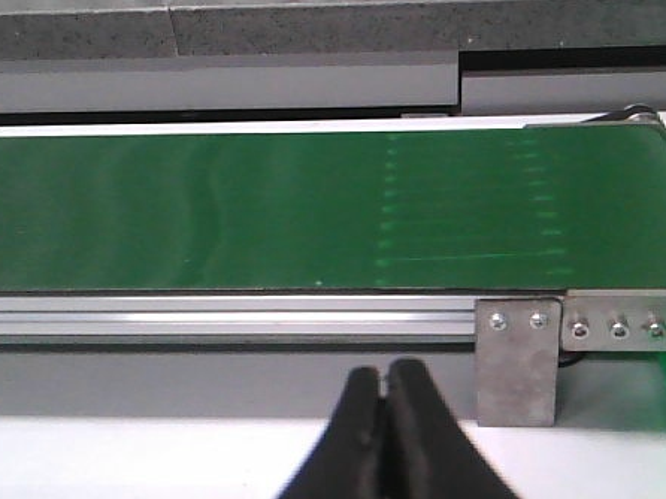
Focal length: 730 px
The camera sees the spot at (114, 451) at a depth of 32.9 centimetres.
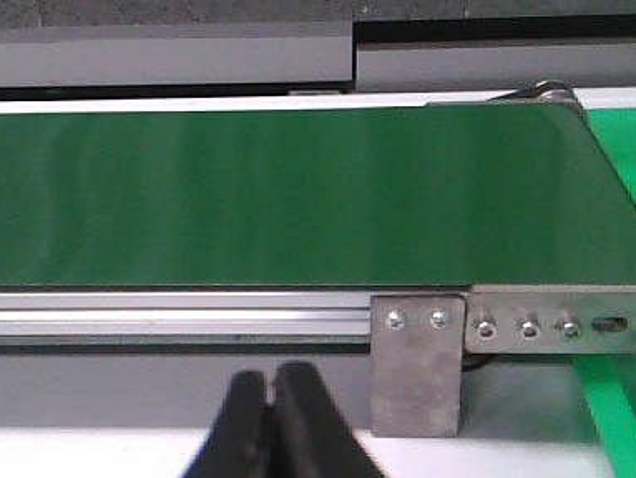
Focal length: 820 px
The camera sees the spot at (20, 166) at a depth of 36.9 centimetres.
